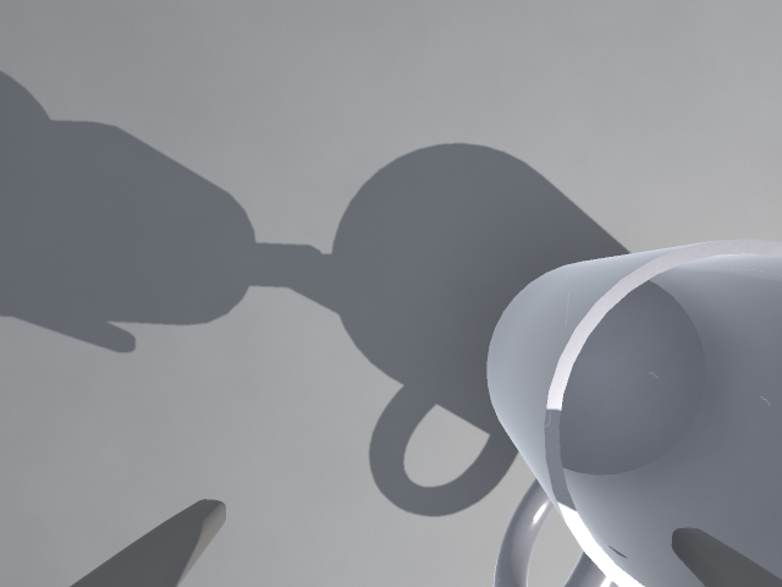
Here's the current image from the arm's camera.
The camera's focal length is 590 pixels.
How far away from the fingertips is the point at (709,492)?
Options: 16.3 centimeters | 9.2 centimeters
9.2 centimeters
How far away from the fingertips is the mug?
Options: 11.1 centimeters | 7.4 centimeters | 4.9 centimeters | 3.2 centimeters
11.1 centimeters
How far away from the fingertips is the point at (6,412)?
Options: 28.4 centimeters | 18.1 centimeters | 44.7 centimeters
18.1 centimeters
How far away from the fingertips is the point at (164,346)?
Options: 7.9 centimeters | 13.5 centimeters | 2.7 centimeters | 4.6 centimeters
13.5 centimeters
